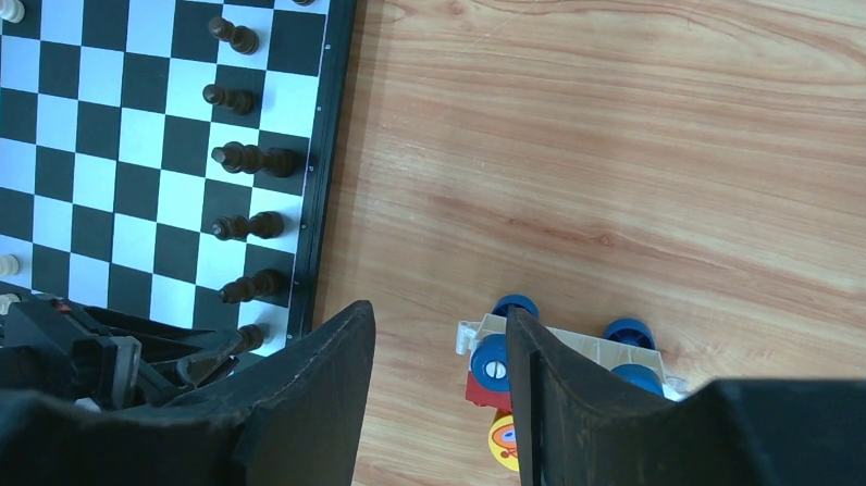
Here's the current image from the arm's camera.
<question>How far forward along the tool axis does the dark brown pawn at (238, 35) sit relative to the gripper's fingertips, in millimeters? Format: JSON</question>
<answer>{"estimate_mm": 189}</answer>
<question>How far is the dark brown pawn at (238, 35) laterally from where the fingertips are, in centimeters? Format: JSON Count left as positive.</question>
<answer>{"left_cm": 12.1}</answer>
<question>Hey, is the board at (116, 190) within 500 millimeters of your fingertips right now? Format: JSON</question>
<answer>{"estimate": true}</answer>
